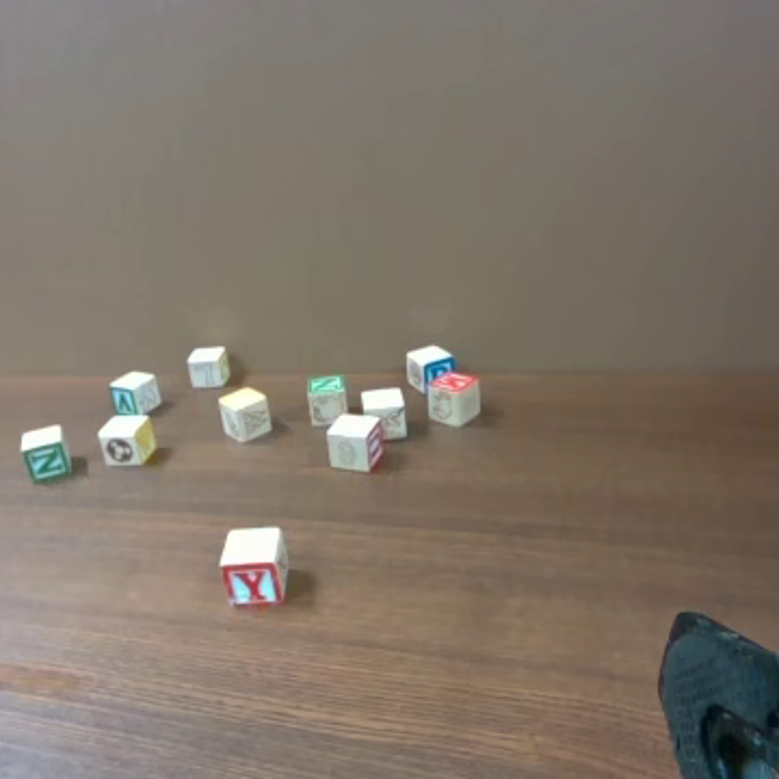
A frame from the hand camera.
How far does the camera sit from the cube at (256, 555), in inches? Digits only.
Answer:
15.0
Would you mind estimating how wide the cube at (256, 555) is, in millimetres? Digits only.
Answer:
35
